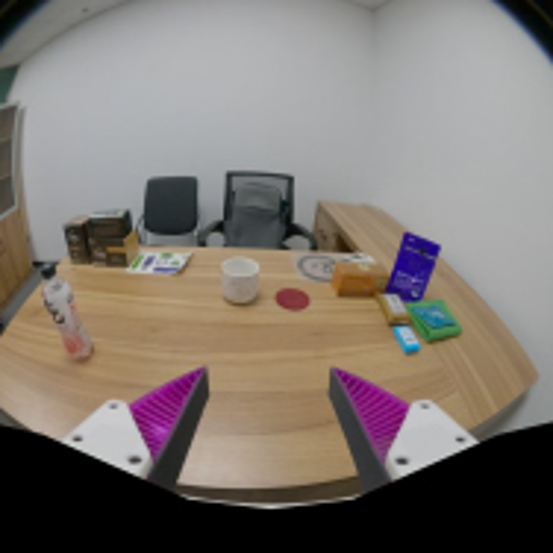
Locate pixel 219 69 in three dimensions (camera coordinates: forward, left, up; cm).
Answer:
(132.1, 39.3, 145.5)

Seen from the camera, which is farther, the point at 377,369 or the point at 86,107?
the point at 86,107

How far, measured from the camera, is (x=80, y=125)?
1.29 m

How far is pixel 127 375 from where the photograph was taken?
15.66 inches

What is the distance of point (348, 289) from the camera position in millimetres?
678

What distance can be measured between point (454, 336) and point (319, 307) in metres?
0.41

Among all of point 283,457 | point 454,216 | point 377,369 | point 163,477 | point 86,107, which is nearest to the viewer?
point 163,477

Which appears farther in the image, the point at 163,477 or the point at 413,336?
the point at 413,336

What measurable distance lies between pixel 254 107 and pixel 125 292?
155.3 centimetres

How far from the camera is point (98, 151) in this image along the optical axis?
1455mm

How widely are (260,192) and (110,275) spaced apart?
0.95m

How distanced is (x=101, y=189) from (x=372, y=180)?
6.964 ft

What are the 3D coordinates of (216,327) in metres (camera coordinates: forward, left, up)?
(0.543, 0.131, -0.112)

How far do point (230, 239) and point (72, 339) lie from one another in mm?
1086

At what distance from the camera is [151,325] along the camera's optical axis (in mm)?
521

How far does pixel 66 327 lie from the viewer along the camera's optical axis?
34.4 centimetres

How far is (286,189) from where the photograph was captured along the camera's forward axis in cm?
152.1

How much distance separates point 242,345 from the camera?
510mm

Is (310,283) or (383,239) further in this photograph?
(383,239)

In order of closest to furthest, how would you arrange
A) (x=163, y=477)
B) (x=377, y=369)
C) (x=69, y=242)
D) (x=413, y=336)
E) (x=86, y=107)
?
(x=163, y=477), (x=377, y=369), (x=413, y=336), (x=69, y=242), (x=86, y=107)

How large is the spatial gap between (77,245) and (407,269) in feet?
3.39

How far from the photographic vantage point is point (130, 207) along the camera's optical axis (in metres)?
1.75

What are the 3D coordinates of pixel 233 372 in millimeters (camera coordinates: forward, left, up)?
(448, 78, -176)
